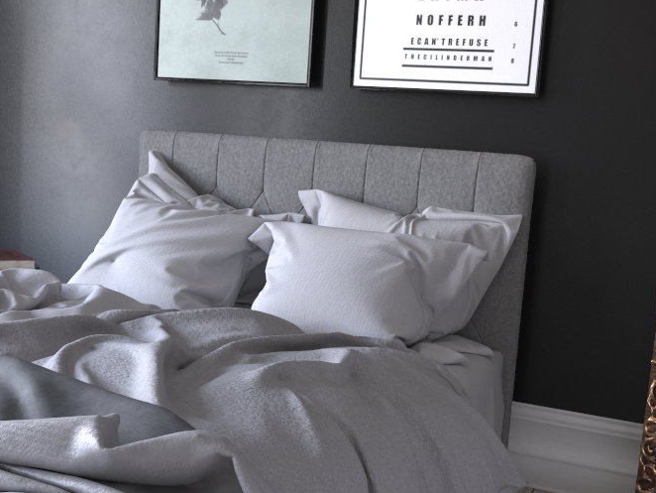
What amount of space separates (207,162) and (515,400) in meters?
1.64

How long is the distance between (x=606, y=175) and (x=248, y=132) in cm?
157

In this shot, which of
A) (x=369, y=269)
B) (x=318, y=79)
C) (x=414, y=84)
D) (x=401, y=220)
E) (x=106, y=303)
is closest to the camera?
(x=106, y=303)

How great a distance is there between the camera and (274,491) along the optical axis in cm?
155

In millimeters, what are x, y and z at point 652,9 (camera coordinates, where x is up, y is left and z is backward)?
(857, -1173, -3146)

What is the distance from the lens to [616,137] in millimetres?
3226

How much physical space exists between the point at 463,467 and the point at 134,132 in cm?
252

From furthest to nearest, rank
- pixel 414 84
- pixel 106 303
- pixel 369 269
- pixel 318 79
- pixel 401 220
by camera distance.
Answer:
pixel 318 79
pixel 414 84
pixel 401 220
pixel 369 269
pixel 106 303

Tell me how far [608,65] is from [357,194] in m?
1.07

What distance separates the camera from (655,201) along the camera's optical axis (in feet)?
10.4

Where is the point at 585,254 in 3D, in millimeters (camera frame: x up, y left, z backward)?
(-29, -982, -3300)

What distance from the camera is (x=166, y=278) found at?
126 inches

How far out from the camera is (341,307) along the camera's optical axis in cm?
288

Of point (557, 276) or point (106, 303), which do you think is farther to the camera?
point (557, 276)

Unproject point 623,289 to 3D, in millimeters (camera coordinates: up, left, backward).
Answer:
(-159, -1115, -3242)

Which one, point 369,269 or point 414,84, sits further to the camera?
point 414,84

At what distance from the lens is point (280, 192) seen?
144 inches

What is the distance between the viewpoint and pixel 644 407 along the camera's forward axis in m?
3.23

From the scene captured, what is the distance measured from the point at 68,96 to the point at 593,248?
8.48 feet

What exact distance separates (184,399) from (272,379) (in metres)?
0.22

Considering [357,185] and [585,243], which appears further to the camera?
[357,185]

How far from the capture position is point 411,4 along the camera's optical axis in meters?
3.50

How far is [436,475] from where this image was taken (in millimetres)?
2270
